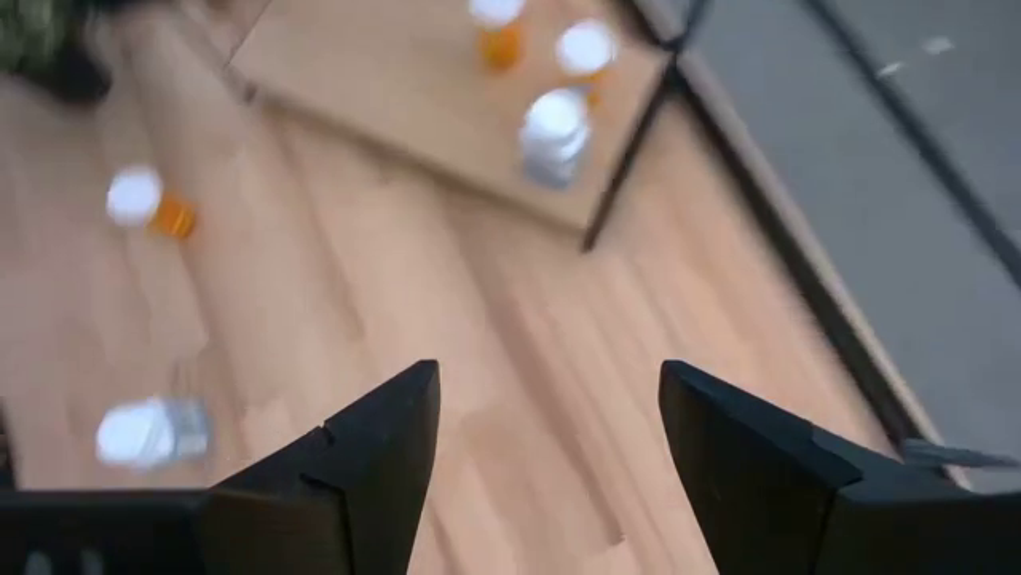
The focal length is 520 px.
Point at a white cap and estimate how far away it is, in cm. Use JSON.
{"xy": [136, 189], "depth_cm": 45.6}
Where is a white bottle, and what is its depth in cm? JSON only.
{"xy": [554, 130], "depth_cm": 39.3}
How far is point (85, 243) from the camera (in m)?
0.516
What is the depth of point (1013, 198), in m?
1.409
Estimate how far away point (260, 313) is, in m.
0.494
